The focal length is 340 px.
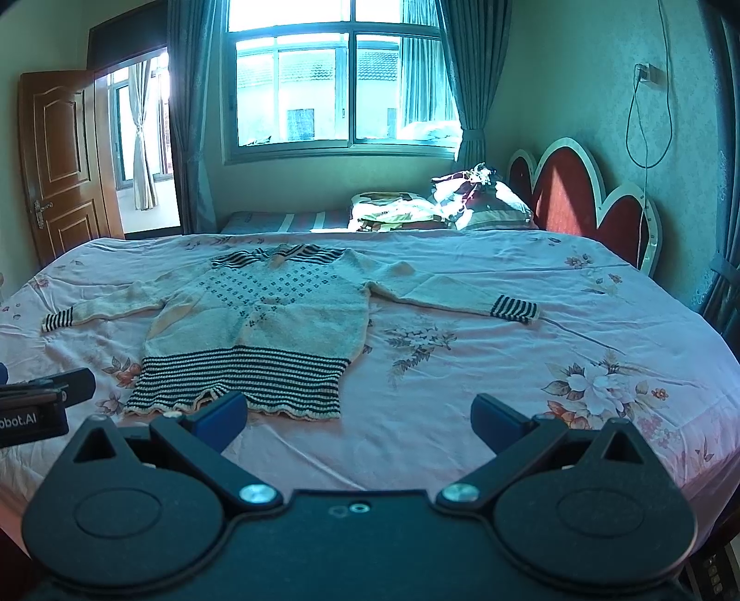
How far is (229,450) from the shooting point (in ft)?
1.124

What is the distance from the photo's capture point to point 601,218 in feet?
4.345

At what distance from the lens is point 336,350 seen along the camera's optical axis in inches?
19.99

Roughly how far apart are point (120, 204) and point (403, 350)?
4580 mm

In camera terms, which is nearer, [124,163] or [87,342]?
[87,342]

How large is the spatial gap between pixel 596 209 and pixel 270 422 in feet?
5.644

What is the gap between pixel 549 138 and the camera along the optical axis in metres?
1.735

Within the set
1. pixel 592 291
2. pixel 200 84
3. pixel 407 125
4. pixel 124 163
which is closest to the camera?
pixel 592 291

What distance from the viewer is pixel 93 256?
83.2 cm

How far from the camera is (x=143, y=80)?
278.4 cm

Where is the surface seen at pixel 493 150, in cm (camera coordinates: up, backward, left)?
(119.5, -216.8, -94.5)

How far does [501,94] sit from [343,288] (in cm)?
223.2

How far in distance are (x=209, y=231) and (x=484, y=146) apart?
2.048 meters

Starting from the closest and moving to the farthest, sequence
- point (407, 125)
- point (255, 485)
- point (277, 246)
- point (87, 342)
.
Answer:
1. point (255, 485)
2. point (87, 342)
3. point (277, 246)
4. point (407, 125)

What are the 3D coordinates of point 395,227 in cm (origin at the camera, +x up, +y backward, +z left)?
(46.2, -178.1, -17.1)

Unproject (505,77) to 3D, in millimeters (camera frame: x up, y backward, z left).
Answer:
(1692, -1876, -1014)

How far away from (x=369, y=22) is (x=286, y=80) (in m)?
0.743

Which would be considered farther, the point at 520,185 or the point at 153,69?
the point at 153,69

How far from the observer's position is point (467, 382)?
0.454m

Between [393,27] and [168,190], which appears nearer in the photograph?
[393,27]

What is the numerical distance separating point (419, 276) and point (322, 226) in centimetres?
143.4

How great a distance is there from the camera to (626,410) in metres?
0.369

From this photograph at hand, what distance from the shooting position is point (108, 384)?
1.388 ft
